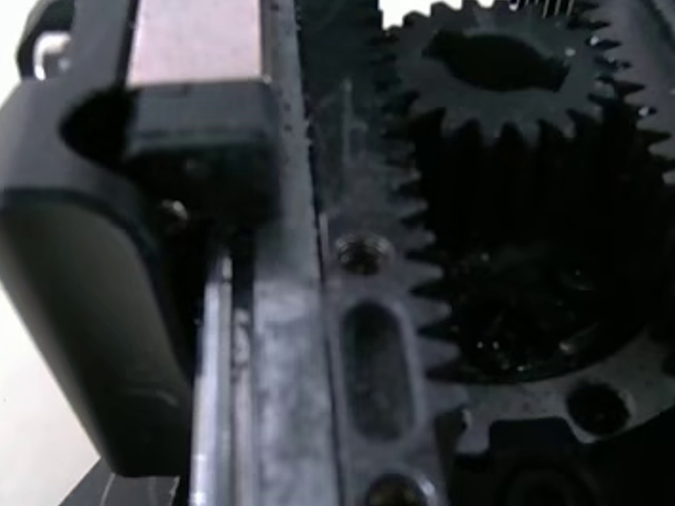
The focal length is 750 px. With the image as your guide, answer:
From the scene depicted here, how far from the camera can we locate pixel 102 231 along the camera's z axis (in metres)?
0.06

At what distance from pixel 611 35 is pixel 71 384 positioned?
57 mm

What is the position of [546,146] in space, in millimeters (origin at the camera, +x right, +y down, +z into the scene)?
(18, -9, 66)

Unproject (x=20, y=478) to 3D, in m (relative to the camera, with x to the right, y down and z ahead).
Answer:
(-0.042, 0.029, 0.096)

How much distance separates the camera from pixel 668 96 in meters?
0.06

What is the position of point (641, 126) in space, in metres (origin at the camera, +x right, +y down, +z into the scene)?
(0.025, -0.010, 0.061)

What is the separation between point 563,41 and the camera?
71 millimetres

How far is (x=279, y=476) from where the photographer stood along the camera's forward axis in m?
0.05

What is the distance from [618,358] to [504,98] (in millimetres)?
25

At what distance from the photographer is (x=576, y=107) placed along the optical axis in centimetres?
6.6

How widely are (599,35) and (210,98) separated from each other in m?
0.04

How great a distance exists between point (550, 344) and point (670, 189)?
18 mm

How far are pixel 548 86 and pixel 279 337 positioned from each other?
3.5 cm

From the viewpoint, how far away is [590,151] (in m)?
0.07

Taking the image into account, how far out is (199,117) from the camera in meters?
0.06

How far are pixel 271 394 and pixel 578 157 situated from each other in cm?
3.4

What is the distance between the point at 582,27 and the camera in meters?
0.07

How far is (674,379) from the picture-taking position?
60 millimetres
